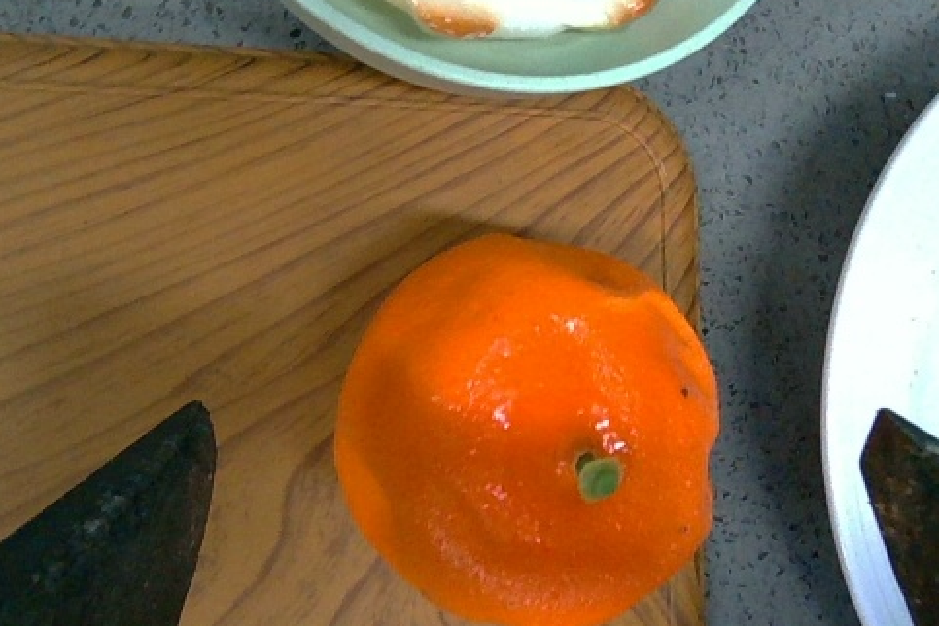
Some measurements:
What distance is the orange from the robot's fingertips? Measure in cm.
2.1 cm
